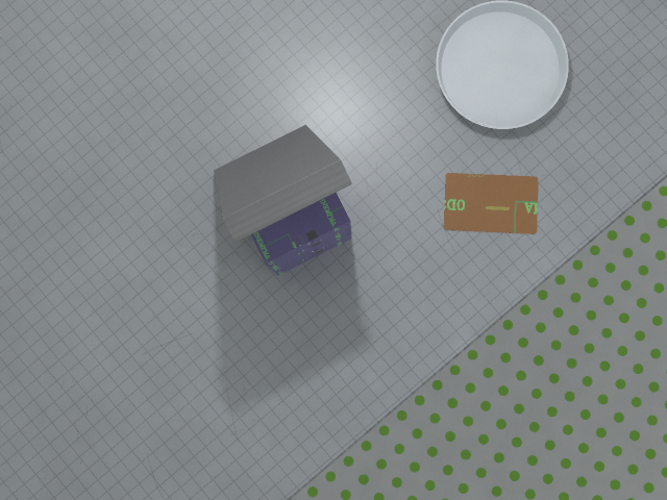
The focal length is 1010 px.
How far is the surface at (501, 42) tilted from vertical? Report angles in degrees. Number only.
90
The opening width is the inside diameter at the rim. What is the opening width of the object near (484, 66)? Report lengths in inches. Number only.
5
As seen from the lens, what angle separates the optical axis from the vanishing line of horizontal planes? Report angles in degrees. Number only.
84
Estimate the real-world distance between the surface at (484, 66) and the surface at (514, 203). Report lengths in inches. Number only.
5
